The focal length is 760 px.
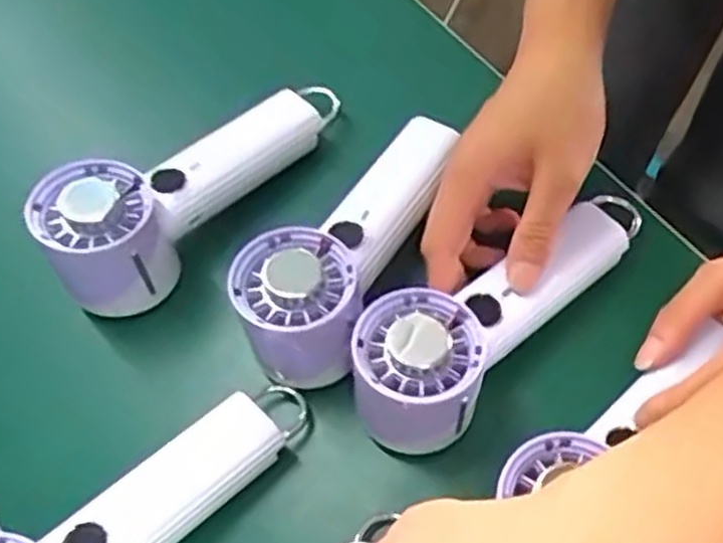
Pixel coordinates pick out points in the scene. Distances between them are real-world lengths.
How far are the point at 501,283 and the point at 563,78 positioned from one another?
0.348 ft

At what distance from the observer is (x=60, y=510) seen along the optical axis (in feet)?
3.089

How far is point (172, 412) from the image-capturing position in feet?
3.503

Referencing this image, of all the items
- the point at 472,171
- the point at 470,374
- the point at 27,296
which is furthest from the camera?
the point at 27,296

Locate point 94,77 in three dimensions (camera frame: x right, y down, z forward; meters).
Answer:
(-0.295, -0.213, 0.941)

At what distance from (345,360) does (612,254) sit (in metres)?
0.161

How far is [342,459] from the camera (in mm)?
416

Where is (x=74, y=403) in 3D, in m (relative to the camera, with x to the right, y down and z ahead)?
(-0.342, 0.163, 0.954)

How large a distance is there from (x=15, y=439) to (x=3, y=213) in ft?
0.834

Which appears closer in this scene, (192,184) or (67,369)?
(192,184)

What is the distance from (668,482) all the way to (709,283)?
188mm

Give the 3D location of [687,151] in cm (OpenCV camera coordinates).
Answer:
(37.4, -13.8, 85.0)

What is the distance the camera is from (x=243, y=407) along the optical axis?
399 millimetres

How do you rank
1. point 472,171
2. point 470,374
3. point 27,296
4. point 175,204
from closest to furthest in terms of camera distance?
point 470,374, point 472,171, point 175,204, point 27,296

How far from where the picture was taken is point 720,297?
36.6cm

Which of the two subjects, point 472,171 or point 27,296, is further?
point 27,296

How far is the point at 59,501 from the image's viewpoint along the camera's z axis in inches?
36.93

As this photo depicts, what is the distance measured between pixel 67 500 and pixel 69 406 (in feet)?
0.379

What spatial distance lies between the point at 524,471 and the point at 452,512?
85 millimetres

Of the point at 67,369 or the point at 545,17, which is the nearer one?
the point at 545,17

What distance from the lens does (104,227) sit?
42.6 centimetres

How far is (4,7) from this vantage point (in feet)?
2.567

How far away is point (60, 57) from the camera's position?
87.7 cm
